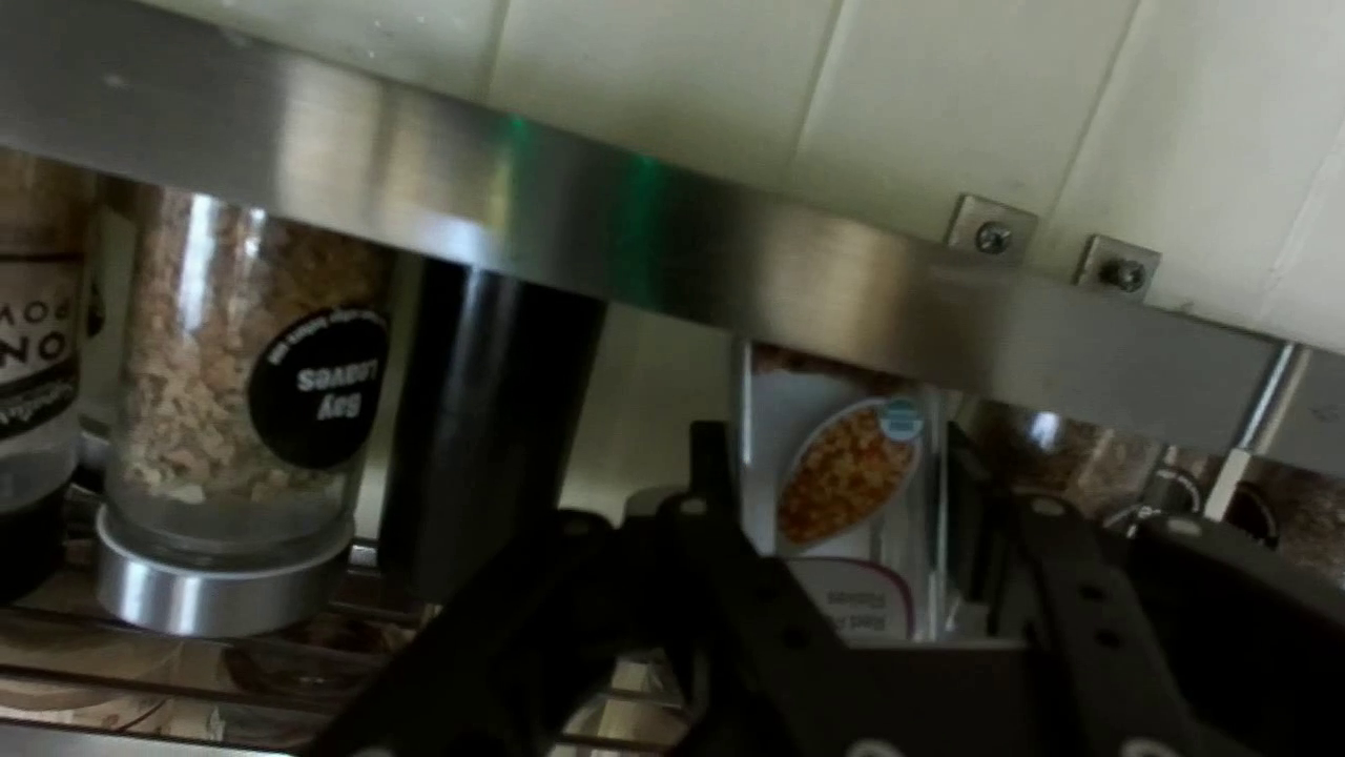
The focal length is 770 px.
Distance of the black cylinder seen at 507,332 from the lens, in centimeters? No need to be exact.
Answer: 15
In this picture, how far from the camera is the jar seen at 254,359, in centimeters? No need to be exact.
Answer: 13
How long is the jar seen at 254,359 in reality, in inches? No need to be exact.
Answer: 3
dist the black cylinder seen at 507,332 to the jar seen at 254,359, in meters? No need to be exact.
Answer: 0.04
